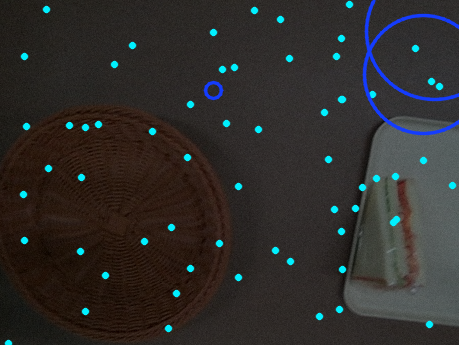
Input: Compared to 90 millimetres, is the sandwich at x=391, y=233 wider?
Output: no
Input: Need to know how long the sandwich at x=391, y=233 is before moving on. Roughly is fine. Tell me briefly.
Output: I'd guess 140 millimetres.
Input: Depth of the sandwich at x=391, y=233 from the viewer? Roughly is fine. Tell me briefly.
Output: Depth: 498 millimetres.
